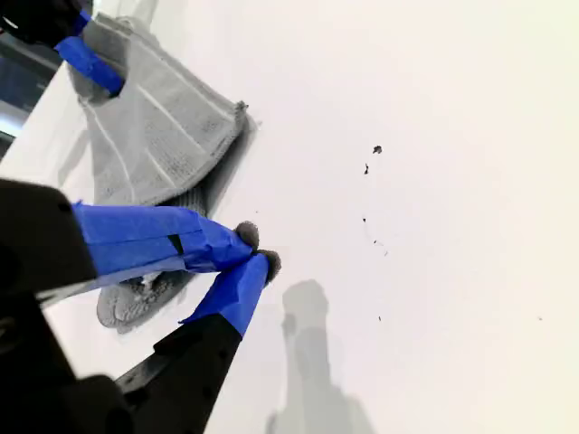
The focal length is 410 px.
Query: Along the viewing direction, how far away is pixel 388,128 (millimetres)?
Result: approx. 153 mm
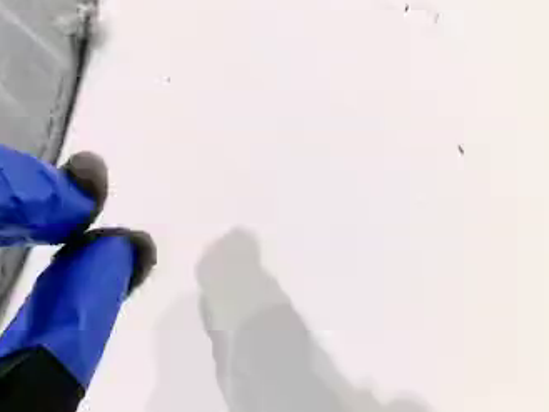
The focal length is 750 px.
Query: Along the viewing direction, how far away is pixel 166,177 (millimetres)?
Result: approx. 172 mm
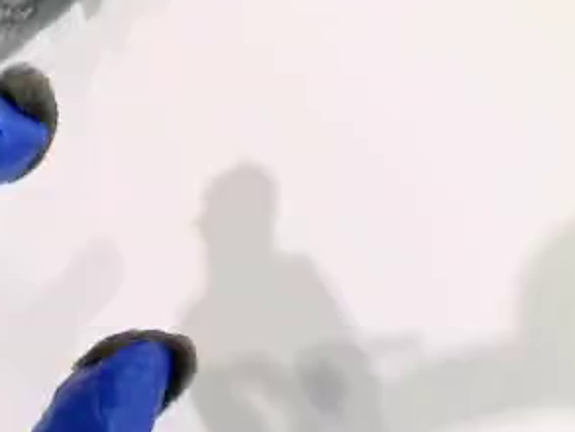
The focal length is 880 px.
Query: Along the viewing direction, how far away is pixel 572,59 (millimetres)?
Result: approx. 184 mm
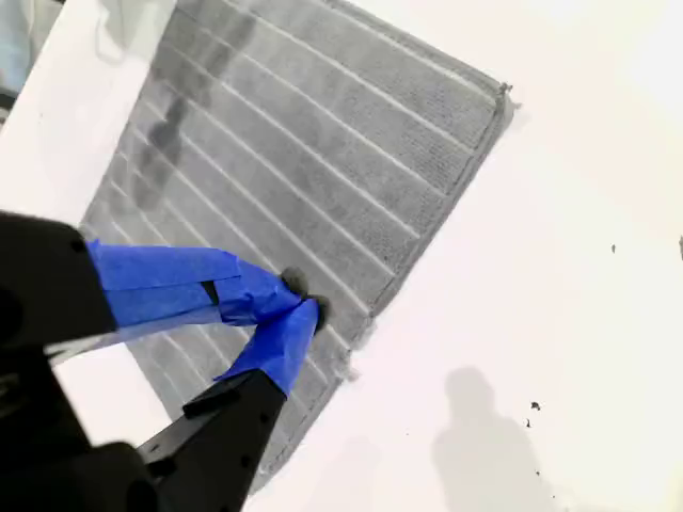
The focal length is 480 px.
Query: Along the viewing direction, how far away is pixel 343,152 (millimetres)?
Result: approx. 281 mm
